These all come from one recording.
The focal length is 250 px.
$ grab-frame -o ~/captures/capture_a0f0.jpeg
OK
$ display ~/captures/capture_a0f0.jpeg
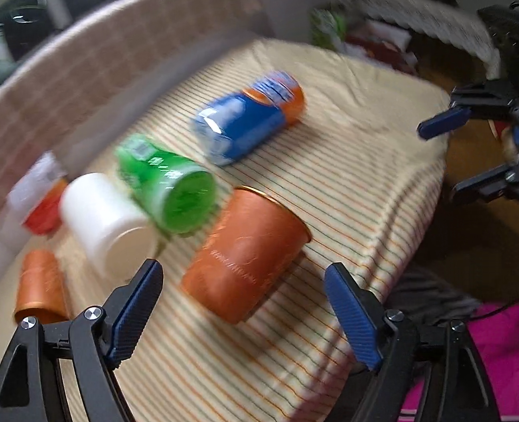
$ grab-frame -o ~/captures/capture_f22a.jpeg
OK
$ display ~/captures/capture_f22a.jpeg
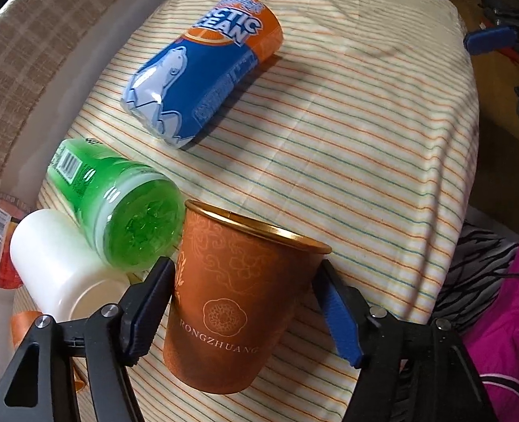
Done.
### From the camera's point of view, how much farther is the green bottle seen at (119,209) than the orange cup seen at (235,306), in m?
0.029m

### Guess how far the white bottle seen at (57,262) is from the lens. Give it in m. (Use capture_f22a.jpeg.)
0.113m

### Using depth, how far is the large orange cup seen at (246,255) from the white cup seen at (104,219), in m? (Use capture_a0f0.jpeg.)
0.122m

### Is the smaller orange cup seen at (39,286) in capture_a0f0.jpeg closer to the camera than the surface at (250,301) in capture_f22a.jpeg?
nope

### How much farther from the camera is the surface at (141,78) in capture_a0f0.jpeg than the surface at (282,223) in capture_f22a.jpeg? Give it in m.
0.179m

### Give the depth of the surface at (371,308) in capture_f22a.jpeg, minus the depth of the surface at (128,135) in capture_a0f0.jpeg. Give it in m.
-0.258m

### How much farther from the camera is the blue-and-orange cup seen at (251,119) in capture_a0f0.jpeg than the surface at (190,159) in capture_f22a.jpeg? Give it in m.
0.060m

